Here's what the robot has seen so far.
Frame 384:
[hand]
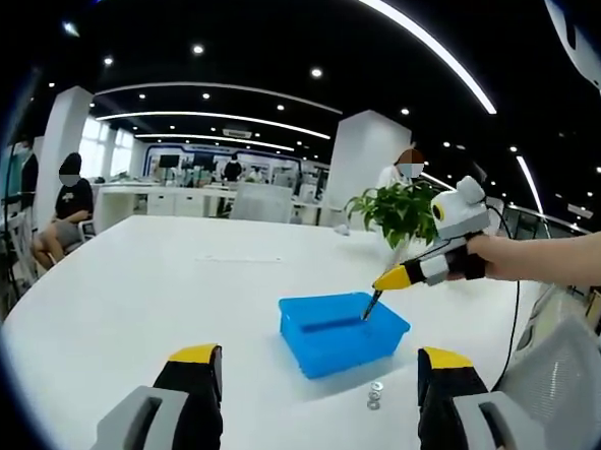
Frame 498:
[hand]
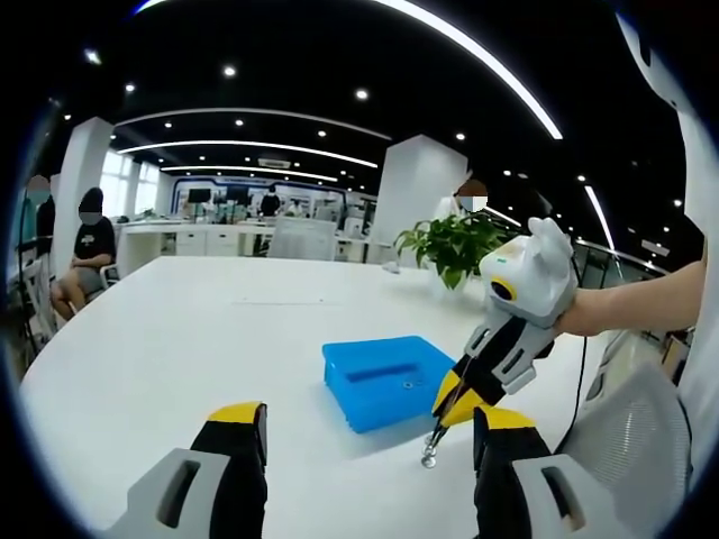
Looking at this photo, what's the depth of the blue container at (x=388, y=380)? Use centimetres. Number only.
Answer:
34.0
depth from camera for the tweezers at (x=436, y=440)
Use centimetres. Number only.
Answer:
21.1
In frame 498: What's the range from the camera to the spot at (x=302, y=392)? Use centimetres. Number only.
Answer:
28.2
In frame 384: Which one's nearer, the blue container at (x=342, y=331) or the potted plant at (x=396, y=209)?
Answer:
blue container
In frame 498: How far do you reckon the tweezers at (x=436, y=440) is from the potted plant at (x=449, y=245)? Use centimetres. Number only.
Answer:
63.0
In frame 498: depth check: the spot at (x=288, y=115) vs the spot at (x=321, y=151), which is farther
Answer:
spot at (x=321, y=151)
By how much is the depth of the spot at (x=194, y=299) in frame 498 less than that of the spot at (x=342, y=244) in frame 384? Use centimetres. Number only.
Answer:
48.1
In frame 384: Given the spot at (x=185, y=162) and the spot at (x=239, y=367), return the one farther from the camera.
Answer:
spot at (x=185, y=162)
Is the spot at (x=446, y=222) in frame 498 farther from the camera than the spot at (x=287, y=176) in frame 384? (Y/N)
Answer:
N.
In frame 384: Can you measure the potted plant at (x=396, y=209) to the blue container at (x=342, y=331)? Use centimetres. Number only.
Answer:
52.5
